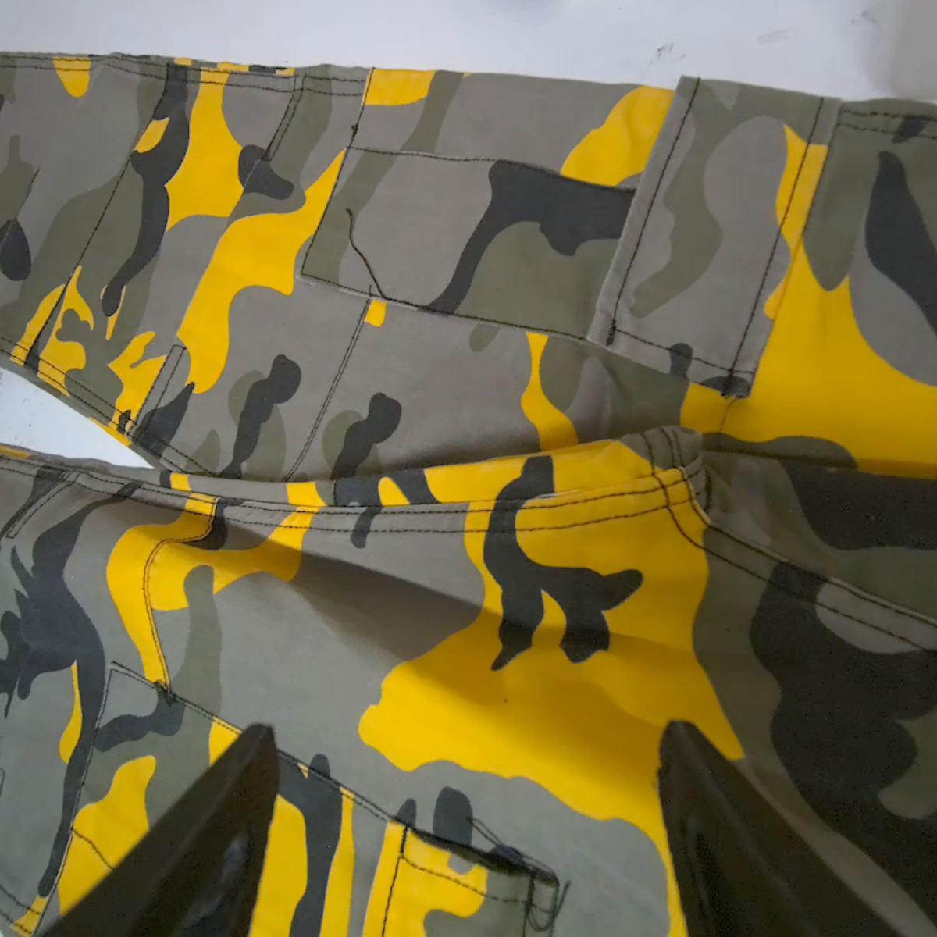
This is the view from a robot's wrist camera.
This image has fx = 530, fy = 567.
Guess how far the fabric near (430, 325) is from the lens. Say it as you would aloud.
=> Twenty-three centimetres.
To center the gripper on the fabric near (430, 325), go left or right?
=> Left.
In image space from the wrist cam, does the gripper go up or down toward the fabric near (430, 325)?
=> Up.
